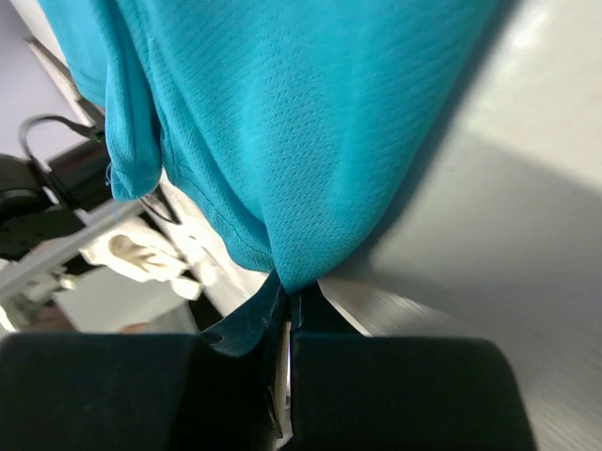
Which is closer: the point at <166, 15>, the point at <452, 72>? point at <452, 72>
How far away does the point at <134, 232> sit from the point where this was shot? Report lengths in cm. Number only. 71.0
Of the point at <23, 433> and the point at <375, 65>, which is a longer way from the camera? point at <375, 65>
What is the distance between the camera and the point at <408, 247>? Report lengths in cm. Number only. 8.6
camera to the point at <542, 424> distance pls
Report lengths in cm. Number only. 8.3
